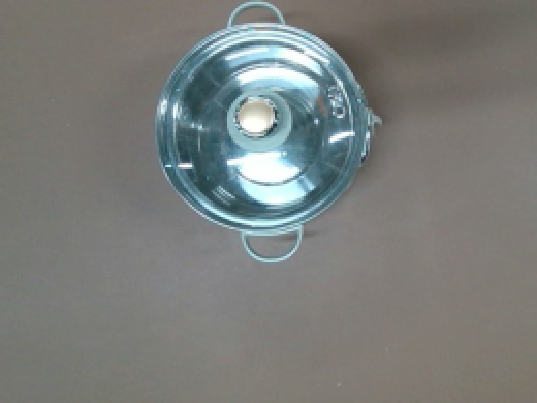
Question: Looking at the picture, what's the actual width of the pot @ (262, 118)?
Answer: 9.6in.

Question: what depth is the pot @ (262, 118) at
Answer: 18.3in.

